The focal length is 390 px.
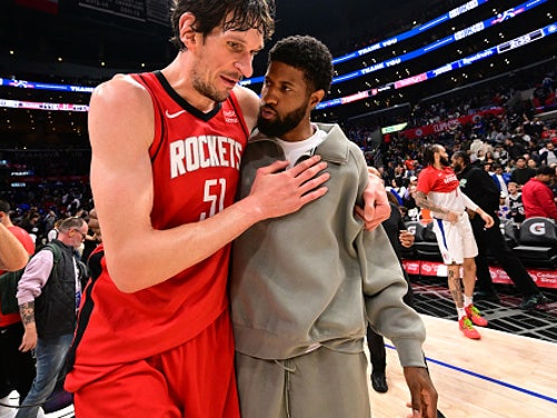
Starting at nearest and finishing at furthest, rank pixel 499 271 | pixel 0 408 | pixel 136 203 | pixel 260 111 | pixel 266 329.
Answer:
pixel 136 203
pixel 266 329
pixel 260 111
pixel 0 408
pixel 499 271

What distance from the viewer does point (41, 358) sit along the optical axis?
293 centimetres

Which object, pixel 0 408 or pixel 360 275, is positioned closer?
pixel 360 275

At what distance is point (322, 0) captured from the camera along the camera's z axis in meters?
23.5

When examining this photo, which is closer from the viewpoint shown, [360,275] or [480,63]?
[360,275]

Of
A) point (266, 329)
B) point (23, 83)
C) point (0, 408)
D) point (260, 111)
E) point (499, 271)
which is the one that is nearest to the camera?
point (266, 329)

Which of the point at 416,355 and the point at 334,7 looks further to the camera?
the point at 334,7

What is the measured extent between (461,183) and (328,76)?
456cm

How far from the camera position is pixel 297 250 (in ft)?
3.95

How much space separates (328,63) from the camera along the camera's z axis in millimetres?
1522

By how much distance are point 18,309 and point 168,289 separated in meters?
2.71

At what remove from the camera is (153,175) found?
1.07 meters

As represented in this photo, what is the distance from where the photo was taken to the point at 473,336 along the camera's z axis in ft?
13.4

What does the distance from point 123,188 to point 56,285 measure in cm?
260

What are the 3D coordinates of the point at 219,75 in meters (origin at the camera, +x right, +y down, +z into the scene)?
(-0.18, -0.41, 1.20)

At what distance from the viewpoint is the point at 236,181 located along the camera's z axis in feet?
4.21

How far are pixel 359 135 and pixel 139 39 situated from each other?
51.6 feet

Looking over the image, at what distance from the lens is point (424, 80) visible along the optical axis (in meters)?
22.0

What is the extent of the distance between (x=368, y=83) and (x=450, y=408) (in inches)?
987

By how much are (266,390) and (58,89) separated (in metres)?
25.6

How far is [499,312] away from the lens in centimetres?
500

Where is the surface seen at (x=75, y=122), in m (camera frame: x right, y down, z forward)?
(-13.87, -5.87, 25.91)

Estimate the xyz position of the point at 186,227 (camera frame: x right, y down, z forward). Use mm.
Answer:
(-239, 47, 998)
